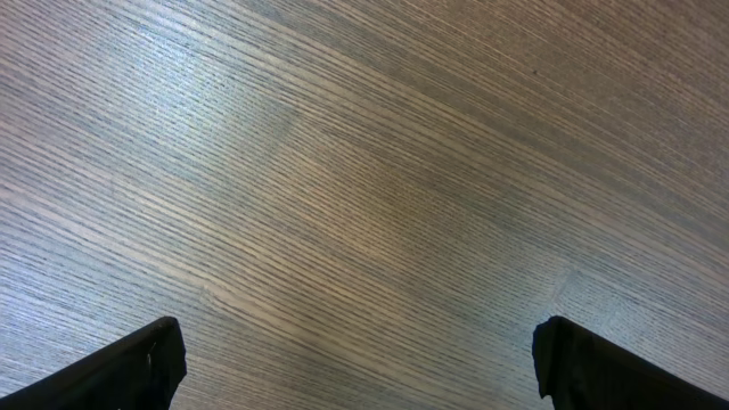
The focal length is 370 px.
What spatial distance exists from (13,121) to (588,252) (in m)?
0.279

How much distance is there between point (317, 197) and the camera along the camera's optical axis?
17.6 centimetres

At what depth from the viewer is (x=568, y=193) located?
0.627 ft

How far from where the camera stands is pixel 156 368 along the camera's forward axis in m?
0.083

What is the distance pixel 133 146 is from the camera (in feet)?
0.535

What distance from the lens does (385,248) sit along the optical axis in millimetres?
183

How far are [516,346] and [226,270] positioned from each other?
156 millimetres

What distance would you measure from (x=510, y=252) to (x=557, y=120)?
7.1 centimetres

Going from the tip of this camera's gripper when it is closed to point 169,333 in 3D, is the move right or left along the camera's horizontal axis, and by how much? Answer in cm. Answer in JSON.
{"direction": "left", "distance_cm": 4.7}

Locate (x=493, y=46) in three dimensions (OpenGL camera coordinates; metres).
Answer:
(0.061, 0.077, -0.177)

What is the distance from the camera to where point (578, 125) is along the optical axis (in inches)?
7.38

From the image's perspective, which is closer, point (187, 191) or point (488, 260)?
point (187, 191)

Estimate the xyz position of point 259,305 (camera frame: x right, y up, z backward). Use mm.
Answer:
(-52, -48, -178)

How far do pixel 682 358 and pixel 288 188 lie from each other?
0.799 ft

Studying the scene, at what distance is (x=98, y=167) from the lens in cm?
16.2

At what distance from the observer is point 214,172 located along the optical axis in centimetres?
16.9

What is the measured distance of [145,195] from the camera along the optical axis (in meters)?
0.166

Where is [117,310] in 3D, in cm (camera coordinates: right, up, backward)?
(-11.6, -4.9, -17.1)

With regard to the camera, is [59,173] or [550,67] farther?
[550,67]

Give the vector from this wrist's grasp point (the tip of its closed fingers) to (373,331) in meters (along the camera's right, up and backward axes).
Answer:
(0.004, -0.030, -0.092)

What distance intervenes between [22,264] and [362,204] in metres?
0.155

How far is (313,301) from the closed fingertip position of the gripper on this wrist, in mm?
91

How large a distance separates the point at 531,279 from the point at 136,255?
0.641ft

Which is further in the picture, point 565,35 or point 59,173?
point 565,35

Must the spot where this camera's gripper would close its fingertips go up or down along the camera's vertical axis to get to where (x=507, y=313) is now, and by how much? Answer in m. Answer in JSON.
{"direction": "down", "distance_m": 0.023}
